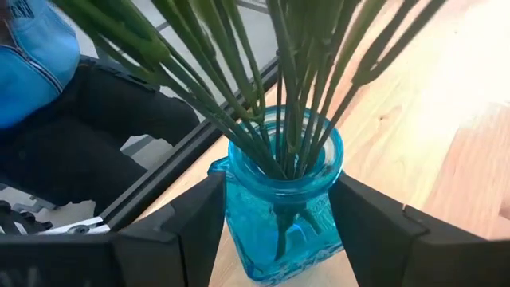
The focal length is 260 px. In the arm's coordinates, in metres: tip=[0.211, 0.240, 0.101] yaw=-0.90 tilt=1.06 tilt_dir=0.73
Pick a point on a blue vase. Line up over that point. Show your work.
Blue vase: at (260, 194)
Going straight down, the gripper lands at: (278, 185)
Gap right in the picture ~ -0.006 m
Gap up in the picture ~ -0.008 m
Picture right, in the arm's axes = (cos(yaw), sin(yaw)) = (cos(-0.90), sin(-0.90)) = (0.622, -0.783)
Picture up, in the arm's axes = (-sin(yaw), cos(yaw)) = (0.783, 0.622)
Move = gap right * picture right + gap up * picture up = -0.006 * (0.622, -0.783) + (-0.008) * (0.783, 0.622) = (-0.010, 0.000) m
New position = tip + move = (0.211, 0.240) + (-0.010, 0.000) = (0.201, 0.240) m
Distance to move = sqrt((-0.010)**2 + 0.000**2) = 0.010 m
Lined up already (within 0.02 m)? 0.010 < 0.02, so yes
